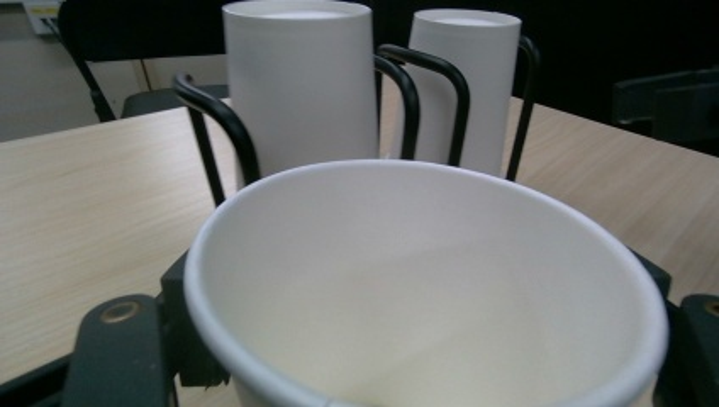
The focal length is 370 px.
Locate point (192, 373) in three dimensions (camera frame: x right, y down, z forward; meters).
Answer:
(-0.031, 0.032, 0.068)

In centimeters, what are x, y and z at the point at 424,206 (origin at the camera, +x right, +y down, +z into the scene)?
(1.7, 0.1, 9.8)

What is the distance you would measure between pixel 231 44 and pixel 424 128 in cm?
10.8

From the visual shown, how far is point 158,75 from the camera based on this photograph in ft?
4.51

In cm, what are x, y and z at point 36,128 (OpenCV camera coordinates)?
(-108.1, -25.4, 122.0)

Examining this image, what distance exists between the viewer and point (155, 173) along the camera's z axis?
0.33 metres

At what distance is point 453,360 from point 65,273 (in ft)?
0.82

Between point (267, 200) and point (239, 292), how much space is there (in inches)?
0.83

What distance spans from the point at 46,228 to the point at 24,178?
0.306 feet

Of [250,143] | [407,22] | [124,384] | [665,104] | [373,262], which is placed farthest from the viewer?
[407,22]

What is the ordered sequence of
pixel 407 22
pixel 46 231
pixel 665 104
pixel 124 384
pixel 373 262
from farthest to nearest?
pixel 407 22 > pixel 46 231 > pixel 665 104 > pixel 373 262 > pixel 124 384

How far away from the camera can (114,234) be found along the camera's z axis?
26.1 centimetres

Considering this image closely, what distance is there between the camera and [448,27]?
6.84 inches

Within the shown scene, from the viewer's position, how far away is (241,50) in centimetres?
12.5

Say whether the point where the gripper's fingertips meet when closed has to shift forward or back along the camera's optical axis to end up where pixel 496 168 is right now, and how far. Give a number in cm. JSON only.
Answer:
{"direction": "forward", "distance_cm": 10.5}

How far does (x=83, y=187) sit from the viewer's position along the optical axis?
1.020 feet

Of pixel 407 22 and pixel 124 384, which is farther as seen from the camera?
pixel 407 22

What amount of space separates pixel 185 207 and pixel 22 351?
0.430ft

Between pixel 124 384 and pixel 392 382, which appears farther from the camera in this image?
pixel 392 382

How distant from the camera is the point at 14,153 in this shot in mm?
358

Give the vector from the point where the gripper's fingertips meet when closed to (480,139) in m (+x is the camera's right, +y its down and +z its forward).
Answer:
(0.056, -0.042, 0.087)

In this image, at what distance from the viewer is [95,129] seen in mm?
407

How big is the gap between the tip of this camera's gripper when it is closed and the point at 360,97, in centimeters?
5.6

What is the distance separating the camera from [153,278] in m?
0.23

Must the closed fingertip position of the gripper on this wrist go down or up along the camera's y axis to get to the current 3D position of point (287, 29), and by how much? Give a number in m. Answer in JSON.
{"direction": "up", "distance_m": 0.063}

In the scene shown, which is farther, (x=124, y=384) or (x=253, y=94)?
(x=253, y=94)

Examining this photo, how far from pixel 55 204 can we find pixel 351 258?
12.12 inches
